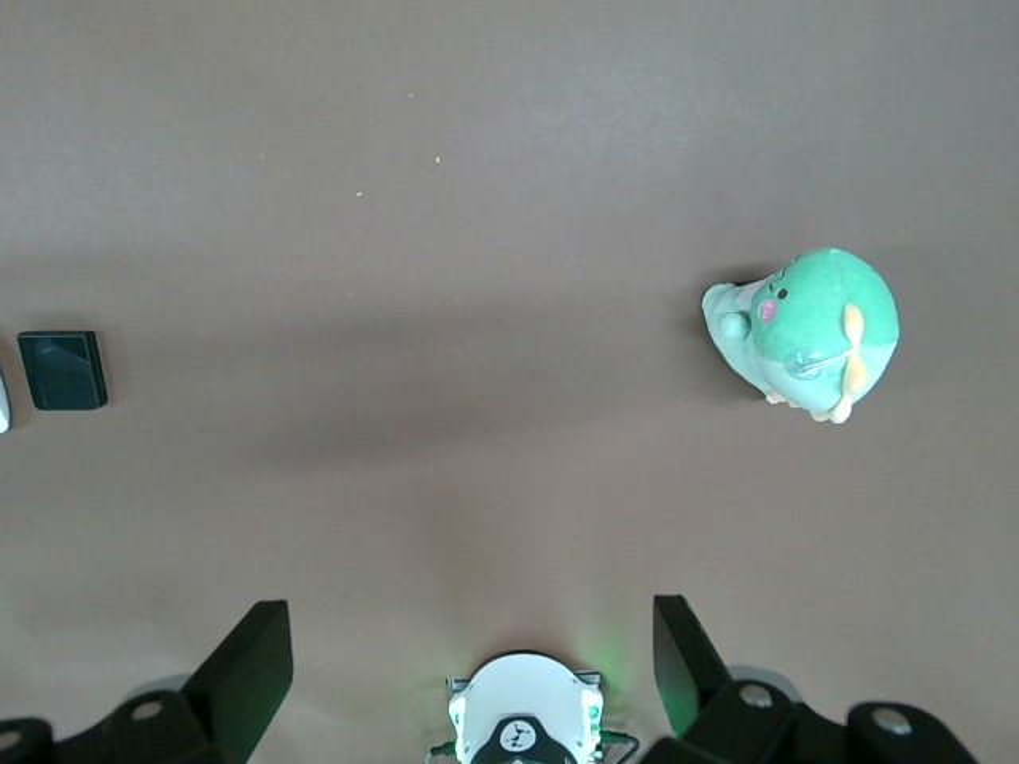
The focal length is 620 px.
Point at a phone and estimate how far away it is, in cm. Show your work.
Location: (64, 370)
Edges: (55, 331), (70, 409)
Size in pixels = √((70 - 55)² + (409 - 331)²) = 79 px
Actual size ≈ 8.4 cm
Distance = focal length × actual size / size in pixels = 620 × 8.4 / 79 = 65.9 cm
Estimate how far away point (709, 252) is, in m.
0.598
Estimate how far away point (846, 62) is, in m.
0.546
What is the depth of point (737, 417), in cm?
64.5
